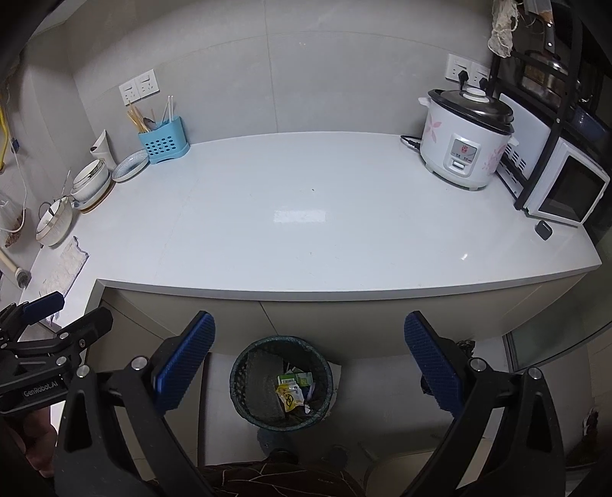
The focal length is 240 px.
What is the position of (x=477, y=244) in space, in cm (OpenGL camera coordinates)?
(35.3, 1.1, -41.5)

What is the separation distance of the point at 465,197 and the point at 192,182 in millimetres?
722

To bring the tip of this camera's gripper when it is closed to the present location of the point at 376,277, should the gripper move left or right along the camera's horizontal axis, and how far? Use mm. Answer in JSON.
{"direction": "right", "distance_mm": 107}

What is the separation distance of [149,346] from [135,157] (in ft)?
2.32

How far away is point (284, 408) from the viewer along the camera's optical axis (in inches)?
24.29

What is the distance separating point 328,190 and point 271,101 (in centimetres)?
36.9

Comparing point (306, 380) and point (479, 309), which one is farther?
point (306, 380)

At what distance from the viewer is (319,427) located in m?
0.88

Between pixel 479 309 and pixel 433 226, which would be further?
pixel 479 309

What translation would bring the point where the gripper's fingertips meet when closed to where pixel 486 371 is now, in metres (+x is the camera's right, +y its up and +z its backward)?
(0.059, -0.006, 0.073)

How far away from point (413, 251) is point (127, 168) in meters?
0.99

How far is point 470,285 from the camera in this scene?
1.195ft

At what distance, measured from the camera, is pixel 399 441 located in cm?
79.6

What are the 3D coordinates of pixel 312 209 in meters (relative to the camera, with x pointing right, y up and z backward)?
(0.001, 0.082, -0.479)

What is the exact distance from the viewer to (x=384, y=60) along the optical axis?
1.586 ft

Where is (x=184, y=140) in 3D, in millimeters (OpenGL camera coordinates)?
(-438, 375, -667)

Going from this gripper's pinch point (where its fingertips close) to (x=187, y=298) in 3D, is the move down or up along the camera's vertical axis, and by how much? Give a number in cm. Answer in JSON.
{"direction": "down", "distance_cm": 7.1}

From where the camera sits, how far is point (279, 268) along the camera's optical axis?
1.304 feet

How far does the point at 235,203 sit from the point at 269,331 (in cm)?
35.7

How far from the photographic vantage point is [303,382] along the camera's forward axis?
0.69 meters

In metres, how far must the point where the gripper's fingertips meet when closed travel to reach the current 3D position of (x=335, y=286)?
0.25

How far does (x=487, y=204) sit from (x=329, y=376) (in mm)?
623

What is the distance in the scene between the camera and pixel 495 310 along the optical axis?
52.8 cm

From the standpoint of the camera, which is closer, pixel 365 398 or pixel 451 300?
pixel 451 300

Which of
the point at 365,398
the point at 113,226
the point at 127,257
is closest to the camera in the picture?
the point at 127,257

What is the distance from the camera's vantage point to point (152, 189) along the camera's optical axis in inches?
22.45

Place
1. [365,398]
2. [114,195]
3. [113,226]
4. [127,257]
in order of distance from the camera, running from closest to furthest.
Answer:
[127,257], [113,226], [114,195], [365,398]
